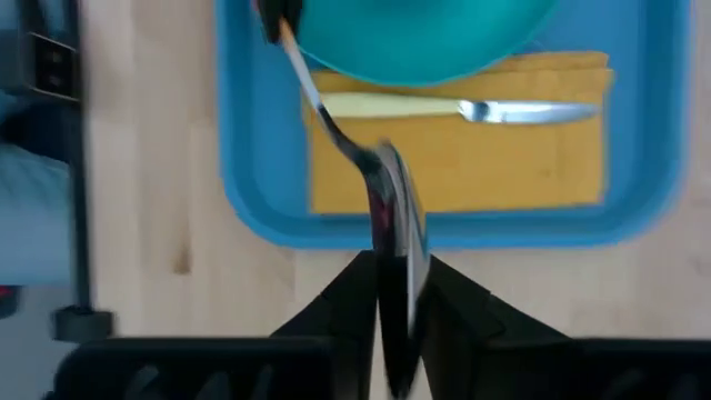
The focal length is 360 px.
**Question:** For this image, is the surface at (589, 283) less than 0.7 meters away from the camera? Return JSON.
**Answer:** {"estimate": true}

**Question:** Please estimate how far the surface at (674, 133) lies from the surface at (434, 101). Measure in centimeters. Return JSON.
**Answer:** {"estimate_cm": 17.6}

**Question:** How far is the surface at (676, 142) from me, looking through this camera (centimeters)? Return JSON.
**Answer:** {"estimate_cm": 26.1}

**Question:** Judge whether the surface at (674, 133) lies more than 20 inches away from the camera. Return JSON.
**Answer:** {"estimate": false}

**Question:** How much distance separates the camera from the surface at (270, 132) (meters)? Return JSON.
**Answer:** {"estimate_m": 0.294}

